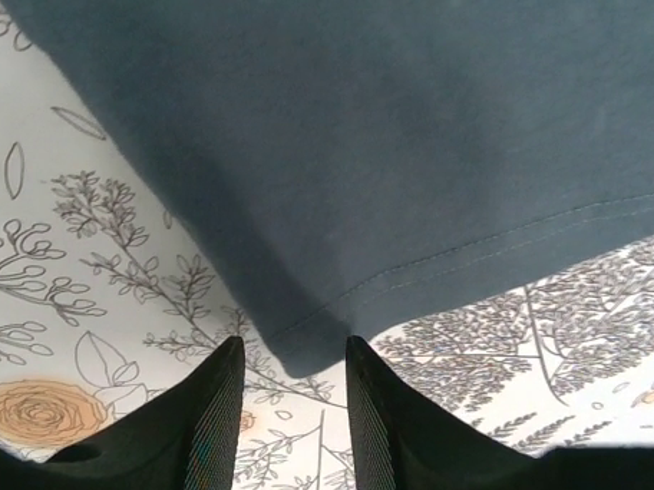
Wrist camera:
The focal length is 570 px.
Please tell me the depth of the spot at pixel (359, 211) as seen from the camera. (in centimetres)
13.1 cm
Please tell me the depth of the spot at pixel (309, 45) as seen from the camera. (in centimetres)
10.4 cm
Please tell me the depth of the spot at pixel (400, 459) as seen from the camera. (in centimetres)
6.9 cm
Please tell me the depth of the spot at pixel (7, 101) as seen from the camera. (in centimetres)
10.2 cm
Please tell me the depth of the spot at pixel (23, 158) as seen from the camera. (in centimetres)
11.1 cm
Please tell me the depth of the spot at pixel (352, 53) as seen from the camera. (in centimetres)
10.6 cm
